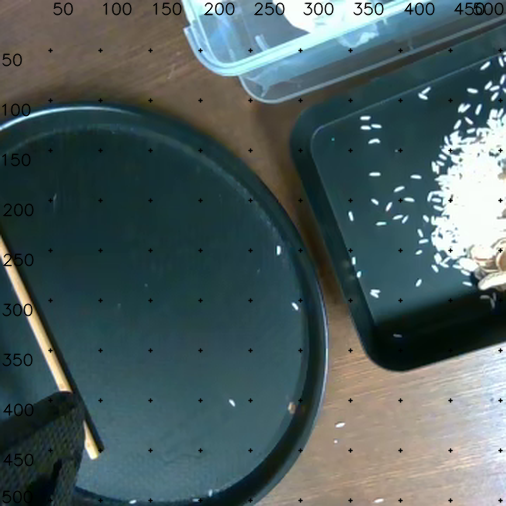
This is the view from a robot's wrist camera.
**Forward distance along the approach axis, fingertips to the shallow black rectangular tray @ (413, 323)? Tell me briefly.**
Around 21.5 cm to go.

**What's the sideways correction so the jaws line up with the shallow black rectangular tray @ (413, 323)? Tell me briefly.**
Estimate: 8.6 cm right.

